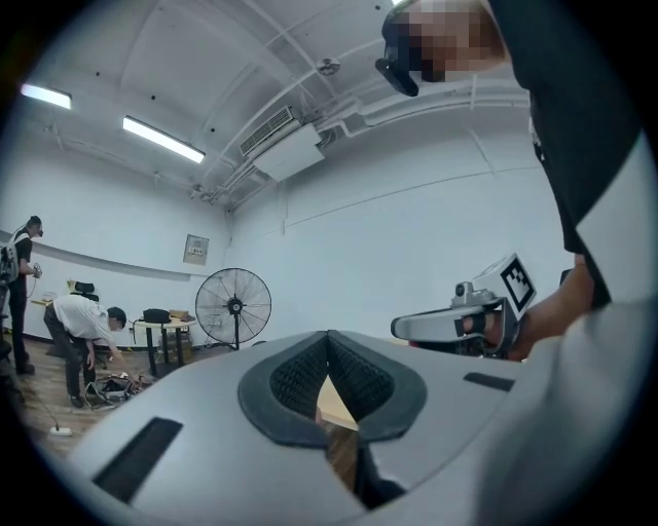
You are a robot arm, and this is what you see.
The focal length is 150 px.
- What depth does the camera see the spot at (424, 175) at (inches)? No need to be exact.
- 54 in.
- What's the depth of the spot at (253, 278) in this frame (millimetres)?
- 1594 mm.
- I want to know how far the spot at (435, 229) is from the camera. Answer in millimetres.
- 1271 mm.
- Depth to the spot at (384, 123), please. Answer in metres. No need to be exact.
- 1.27 m.
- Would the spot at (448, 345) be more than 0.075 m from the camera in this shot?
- Yes.
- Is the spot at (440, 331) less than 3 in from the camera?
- No.
